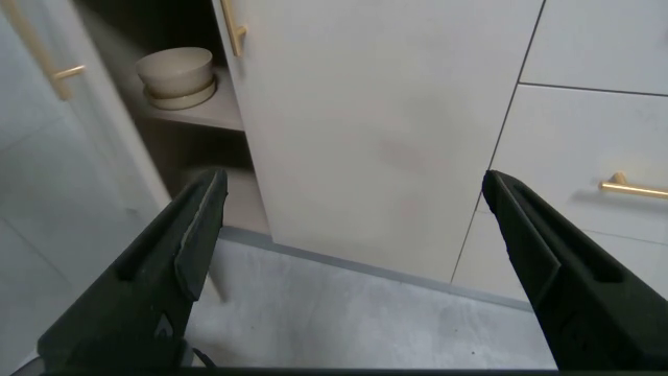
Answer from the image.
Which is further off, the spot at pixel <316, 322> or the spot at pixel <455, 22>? the spot at pixel <316, 322>
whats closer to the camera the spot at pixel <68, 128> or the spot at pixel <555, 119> the spot at pixel <555, 119>
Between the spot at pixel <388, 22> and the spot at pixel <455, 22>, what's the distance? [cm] approximately 7.7 centimetres
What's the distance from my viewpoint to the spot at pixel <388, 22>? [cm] approximately 41.3 centimetres
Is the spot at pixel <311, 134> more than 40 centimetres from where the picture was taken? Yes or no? yes
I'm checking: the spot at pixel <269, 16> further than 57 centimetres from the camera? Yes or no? no
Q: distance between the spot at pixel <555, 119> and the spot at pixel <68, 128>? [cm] approximately 86.5 centimetres
